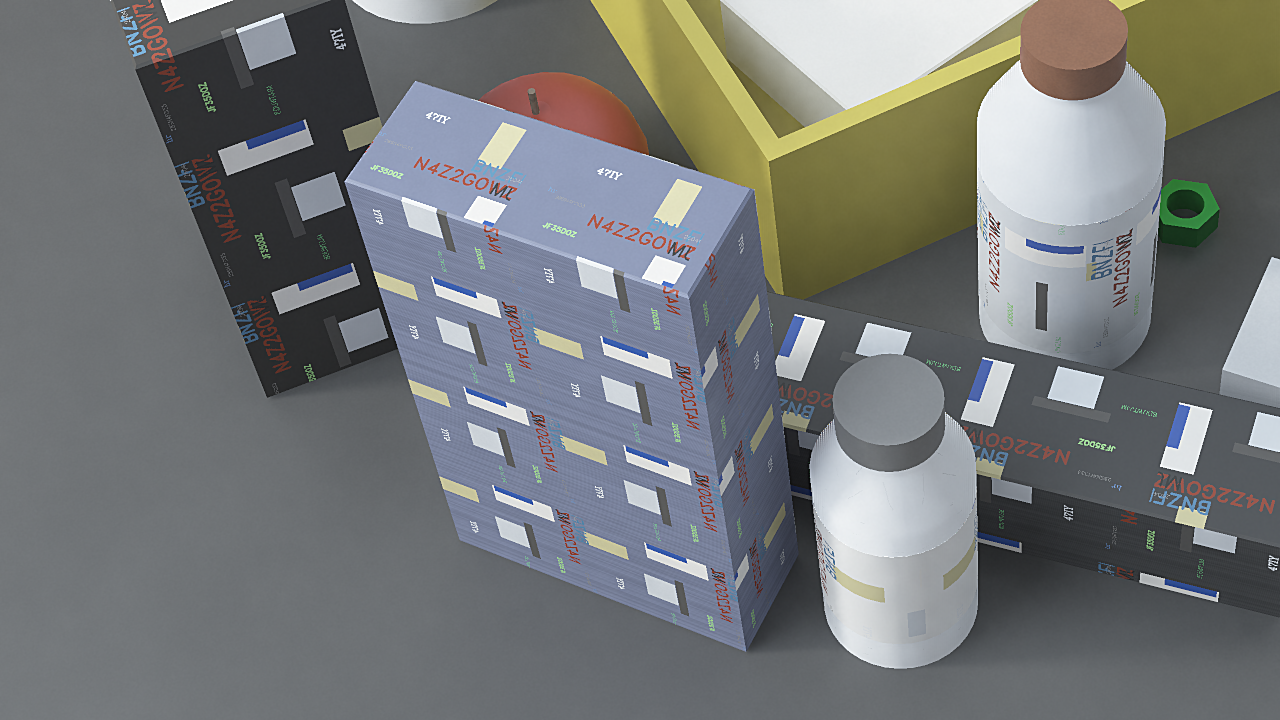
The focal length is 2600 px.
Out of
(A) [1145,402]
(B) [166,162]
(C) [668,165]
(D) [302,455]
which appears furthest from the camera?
(B) [166,162]

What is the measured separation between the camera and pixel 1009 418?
773mm

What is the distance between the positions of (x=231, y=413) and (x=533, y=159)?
226 millimetres

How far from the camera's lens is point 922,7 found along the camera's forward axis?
34.63 inches

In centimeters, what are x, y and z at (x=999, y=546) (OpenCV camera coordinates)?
(11.0, 5.7, 79.2)

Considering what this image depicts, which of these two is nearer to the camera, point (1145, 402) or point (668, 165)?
point (668, 165)

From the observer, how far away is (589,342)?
2.225ft

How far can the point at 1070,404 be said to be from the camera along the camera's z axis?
773mm

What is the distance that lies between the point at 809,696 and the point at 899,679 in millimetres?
27

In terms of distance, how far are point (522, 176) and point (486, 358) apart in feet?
0.219

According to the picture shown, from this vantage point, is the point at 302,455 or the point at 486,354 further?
the point at 302,455

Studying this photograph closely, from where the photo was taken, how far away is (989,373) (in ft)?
2.568

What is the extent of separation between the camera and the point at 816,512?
2.403 feet

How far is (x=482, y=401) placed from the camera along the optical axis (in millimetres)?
734

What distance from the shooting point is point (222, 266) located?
801 millimetres

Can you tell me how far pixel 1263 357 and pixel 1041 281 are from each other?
0.228 feet

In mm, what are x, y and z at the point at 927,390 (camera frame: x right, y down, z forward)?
(77, 8, 699)
